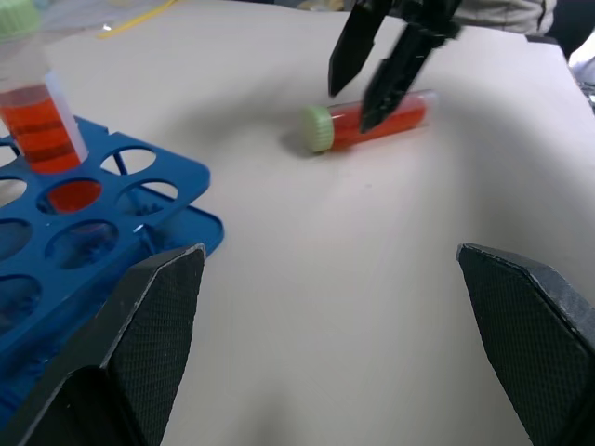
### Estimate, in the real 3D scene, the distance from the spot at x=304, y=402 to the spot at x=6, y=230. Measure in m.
approx 0.150 meters

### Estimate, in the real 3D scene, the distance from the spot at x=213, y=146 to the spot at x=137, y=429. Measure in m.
approx 0.245 meters

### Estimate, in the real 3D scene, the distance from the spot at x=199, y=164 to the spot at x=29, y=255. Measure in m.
approx 0.086 meters

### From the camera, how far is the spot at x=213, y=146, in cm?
About 28.3 centimeters.

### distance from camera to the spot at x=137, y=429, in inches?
I'd say 2.4 inches.

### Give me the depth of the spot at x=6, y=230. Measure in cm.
About 16.1 centimeters.

